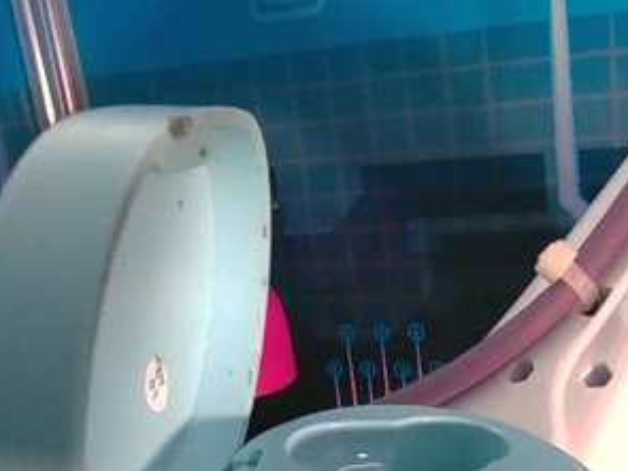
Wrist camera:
What's the difference between how far the spot at (590, 182) is and how far the spot at (452, 469) is from the camera? Reply in plain English. The distance from the camera to the spot at (590, 182) exceeds that to the spot at (452, 469) by 61.5 centimeters.
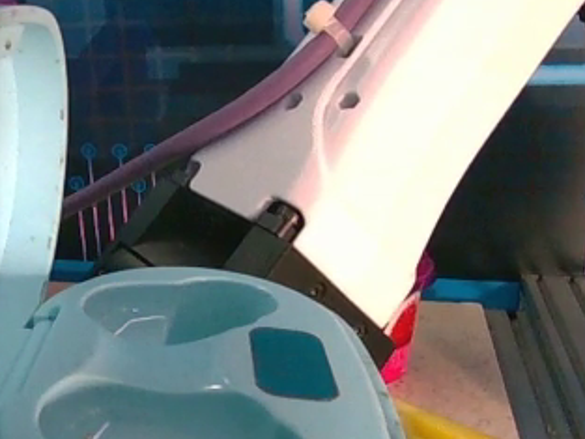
What's the difference between how far the spot at (103, 23) is and how far the spot at (481, 28) is from the camera? Reply in plain English. The distance from the camera to the spot at (103, 23) exceeds that to the spot at (481, 28) by 51.7 centimeters.
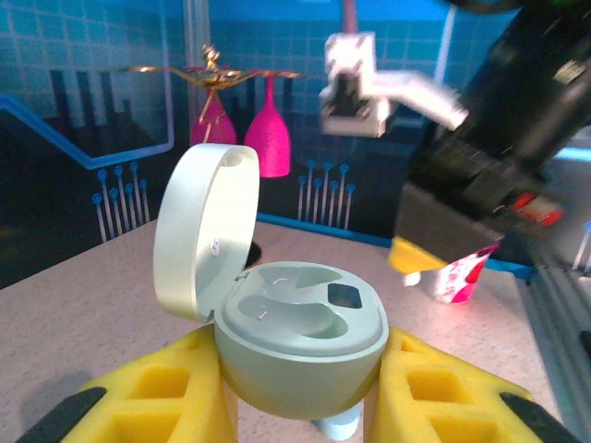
What's the difference between how far the spot at (25, 15) is and how far the spot at (544, 120) is from the camera? Reply in plain English. The distance from the camera to the spot at (25, 15) exceeds that to the spot at (544, 120) by 32.6 centimeters.
